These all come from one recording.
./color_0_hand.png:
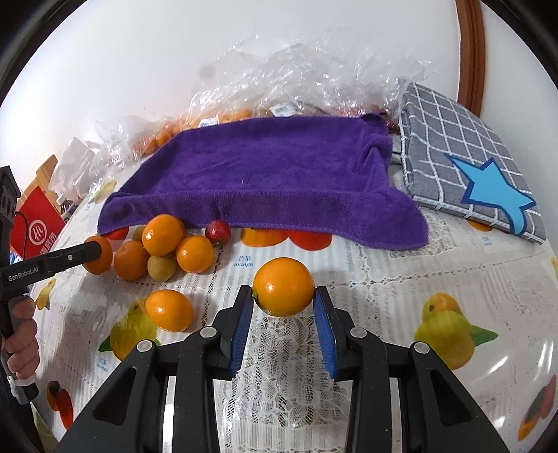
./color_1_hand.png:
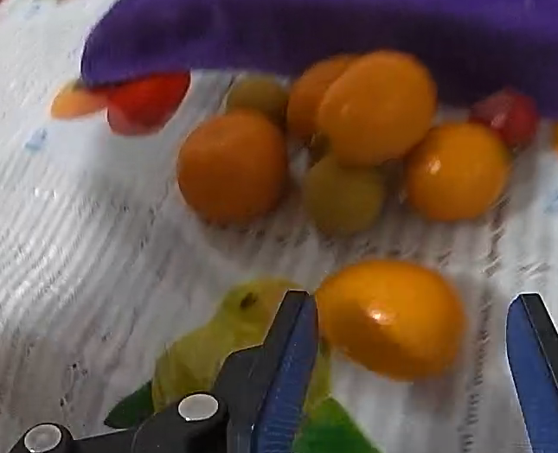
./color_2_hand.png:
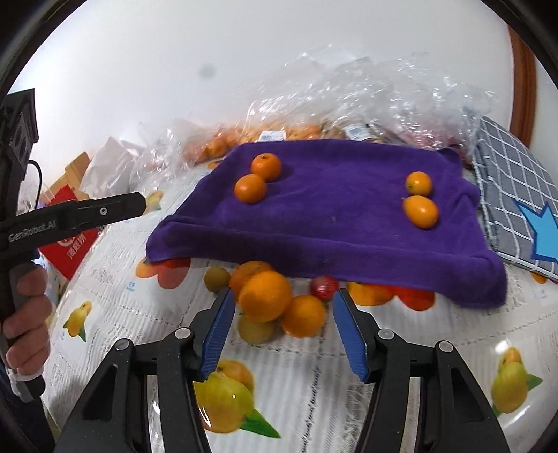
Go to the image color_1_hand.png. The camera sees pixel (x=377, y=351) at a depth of 121 millimeters.
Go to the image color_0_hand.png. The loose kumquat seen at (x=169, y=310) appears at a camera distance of 127 millimeters.
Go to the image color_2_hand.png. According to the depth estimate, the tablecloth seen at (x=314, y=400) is 114 millimeters from the camera.
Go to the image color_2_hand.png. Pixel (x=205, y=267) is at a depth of 215 millimeters.
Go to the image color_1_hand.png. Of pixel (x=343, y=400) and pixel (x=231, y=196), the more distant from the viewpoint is pixel (x=231, y=196).
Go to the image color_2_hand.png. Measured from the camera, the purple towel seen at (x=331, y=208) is 236 millimeters away.
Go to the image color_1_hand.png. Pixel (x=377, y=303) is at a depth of 117 millimeters.
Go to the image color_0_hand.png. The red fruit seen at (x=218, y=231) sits 179 millimeters from the camera.
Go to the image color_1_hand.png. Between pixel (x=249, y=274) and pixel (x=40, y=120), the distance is 164 millimeters.
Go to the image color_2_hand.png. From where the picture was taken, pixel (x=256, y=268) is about 167 millimeters away.
